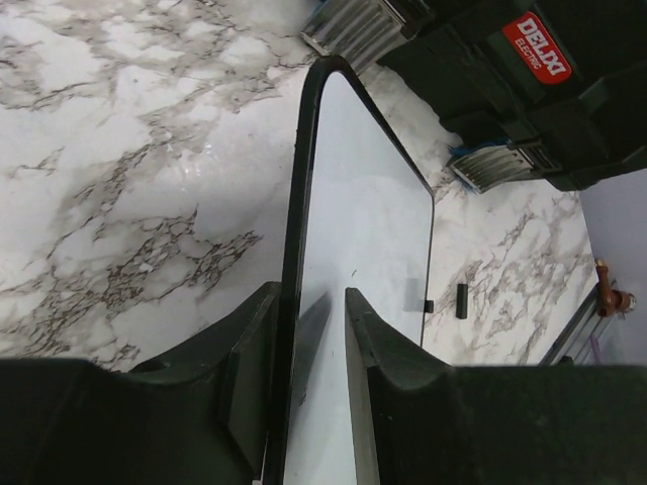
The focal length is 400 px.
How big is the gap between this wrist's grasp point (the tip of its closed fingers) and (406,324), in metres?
0.16

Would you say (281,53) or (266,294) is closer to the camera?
(266,294)

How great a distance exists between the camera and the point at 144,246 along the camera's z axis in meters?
0.27

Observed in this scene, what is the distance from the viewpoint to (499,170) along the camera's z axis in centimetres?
44.2

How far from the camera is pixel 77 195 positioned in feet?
0.82

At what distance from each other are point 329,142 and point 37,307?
216 mm

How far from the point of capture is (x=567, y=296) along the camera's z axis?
63.9 cm

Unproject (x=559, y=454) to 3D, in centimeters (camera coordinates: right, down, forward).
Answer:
(1.8, 1.6, 3.0)

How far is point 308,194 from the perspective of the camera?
12.8 centimetres

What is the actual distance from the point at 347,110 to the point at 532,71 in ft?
0.85

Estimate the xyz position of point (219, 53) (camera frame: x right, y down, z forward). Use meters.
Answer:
(-0.082, -0.150, 0.304)

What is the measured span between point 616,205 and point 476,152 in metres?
0.40

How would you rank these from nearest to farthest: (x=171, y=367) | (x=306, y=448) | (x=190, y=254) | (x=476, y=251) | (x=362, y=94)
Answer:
1. (x=171, y=367)
2. (x=306, y=448)
3. (x=362, y=94)
4. (x=190, y=254)
5. (x=476, y=251)

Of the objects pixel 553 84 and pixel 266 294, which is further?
pixel 553 84

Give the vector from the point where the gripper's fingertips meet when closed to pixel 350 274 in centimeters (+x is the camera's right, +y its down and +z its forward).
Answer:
(1.7, -0.7, 2.2)

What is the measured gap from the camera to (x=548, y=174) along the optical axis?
0.42 metres

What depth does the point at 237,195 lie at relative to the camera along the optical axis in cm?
31.3

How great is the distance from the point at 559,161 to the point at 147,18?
394mm

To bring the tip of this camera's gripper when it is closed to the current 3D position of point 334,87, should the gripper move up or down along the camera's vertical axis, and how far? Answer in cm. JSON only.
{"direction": "up", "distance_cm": 7.4}

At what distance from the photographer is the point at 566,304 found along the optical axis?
63.9 centimetres

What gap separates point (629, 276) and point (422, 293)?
0.58 m

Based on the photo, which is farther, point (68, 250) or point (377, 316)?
point (68, 250)

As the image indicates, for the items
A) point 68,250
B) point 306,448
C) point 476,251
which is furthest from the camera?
point 476,251

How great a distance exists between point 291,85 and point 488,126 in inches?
8.26

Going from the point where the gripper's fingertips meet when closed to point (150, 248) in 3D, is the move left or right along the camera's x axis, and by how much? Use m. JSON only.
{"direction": "left", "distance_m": 0.117}

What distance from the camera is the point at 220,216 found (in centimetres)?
30.5

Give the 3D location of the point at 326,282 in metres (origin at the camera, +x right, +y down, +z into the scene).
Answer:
(0.000, 0.013, 0.147)
